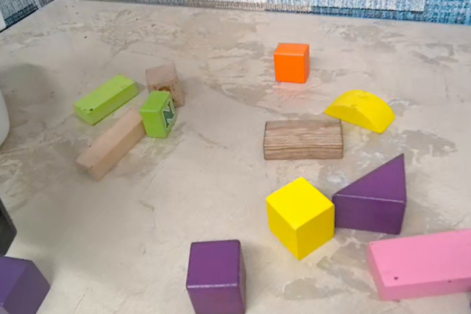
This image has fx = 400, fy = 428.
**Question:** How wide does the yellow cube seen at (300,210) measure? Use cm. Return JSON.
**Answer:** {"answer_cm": 3.8}

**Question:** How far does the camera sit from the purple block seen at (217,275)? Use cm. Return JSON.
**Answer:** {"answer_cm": 22.1}

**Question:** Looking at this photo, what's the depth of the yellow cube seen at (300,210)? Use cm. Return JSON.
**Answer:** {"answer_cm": 24.2}

